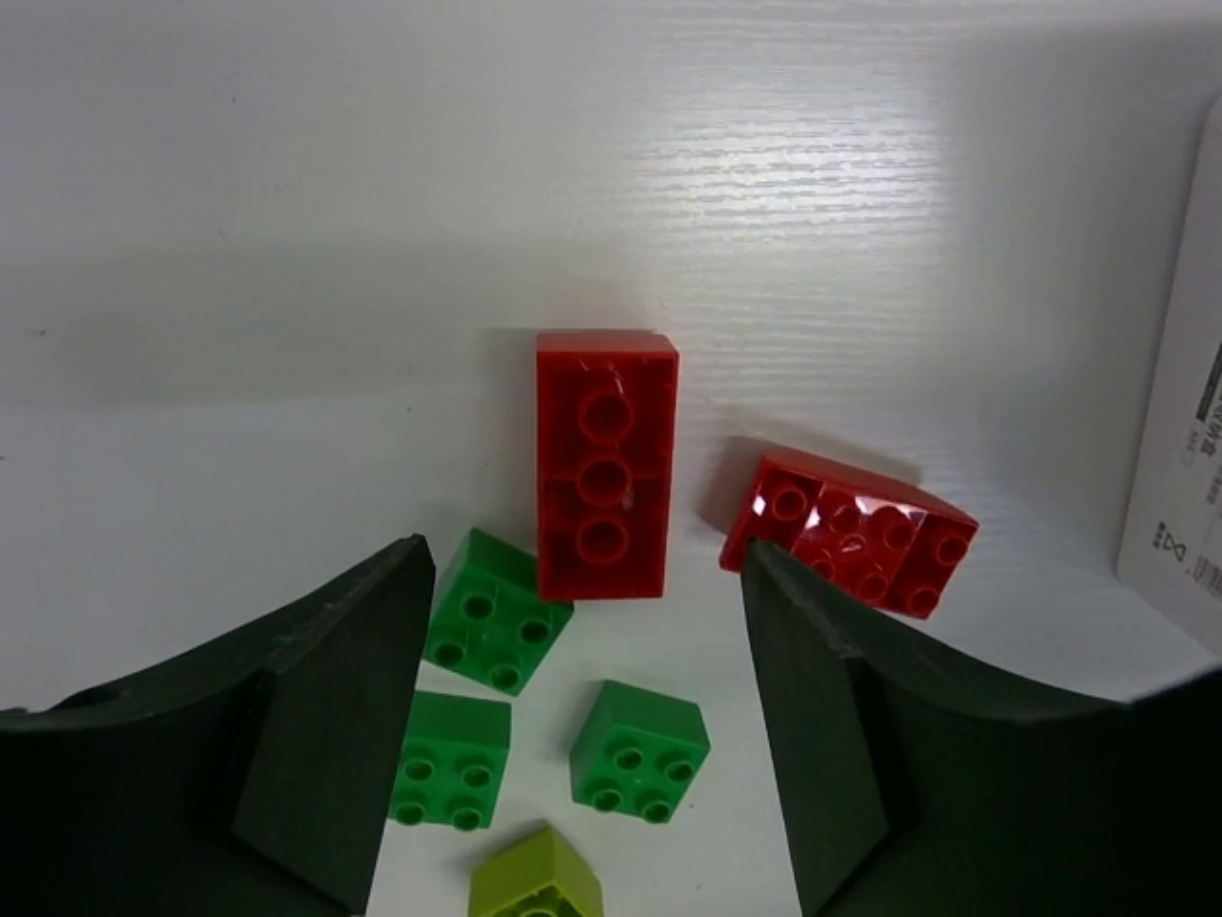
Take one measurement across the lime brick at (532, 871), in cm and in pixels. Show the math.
Real size ≈ 4.0 cm
Edge pixels: (472, 871), (592, 871)
Size in pixels = 592 - 472 = 120 px
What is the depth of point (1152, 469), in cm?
20.8
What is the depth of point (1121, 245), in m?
0.191
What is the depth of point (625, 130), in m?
0.168
